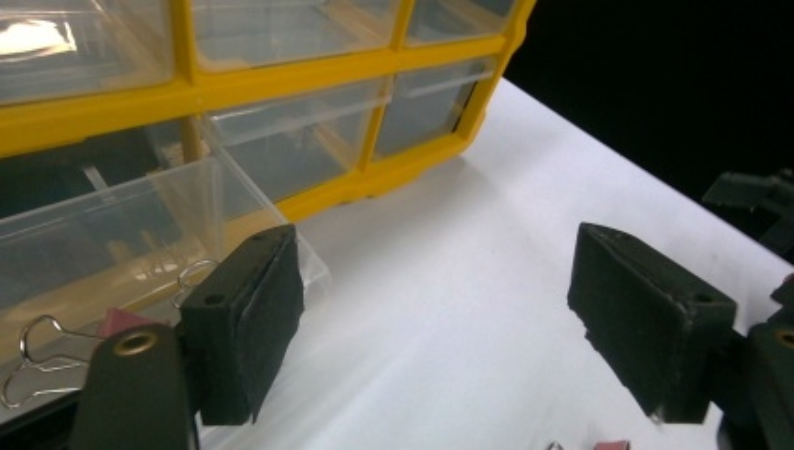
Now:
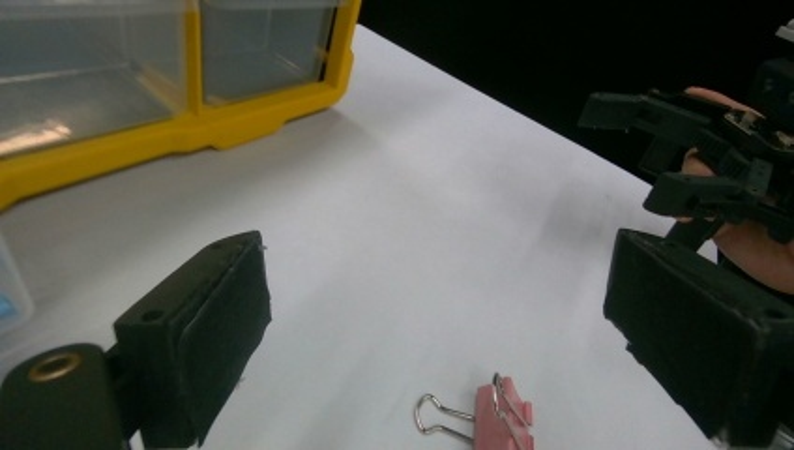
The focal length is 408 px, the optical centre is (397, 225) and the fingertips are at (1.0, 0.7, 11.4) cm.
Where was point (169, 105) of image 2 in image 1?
[345, 165]
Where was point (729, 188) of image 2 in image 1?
out of view
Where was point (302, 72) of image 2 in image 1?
[440, 126]
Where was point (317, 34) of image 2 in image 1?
[457, 92]
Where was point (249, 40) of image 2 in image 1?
[411, 108]
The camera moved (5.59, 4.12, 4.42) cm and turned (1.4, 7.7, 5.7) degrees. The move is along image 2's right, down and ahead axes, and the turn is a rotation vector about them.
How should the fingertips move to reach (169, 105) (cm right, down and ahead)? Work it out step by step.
Same point in image 1: (345, 165)
Lens distortion: small
Without the rotation = (345, 165) rotated by (-1.4, -7.7, -5.7) degrees = (283, 182)
Disparity in x = 283 − 169 = 114 px
Pixels from centre = 283 − 397 = -114 px
Depth = (focal length × move right − pixels from centre × move ahead) / disparity = (408 × 5.59 − (-114) × 4.42) / 114 = (2280.72 − (-503.88)) / 114 = 2784.6 / 114 = 24.4 cm
Right of the camera ≈ -13.8 cm
Down from the camera ≈ -7.2 cm
Offset = (right, down, depth) − fingertips = (-13.8, -7.2, 24.4) − (1.0, 0.7, 11.4) = (-14.8, -7.9, 13.0) cm
Would closing now pinch that exact spot? no
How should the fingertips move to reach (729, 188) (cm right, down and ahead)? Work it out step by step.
Same point in image 1: out of view, so can't triangulate
Depth by eye ≈ 20.8 cm
Right of the camera ≈ 17.1 cm
Down from the camera ≈ -1.9 cm
Offset = (right, down, depth) − fingertips = (17.1, -1.9, 20.8) − (1.0, 0.7, 11.4) = (16.1, -2.6, 9.4) cm
Would closing now pinch that exact spot? no
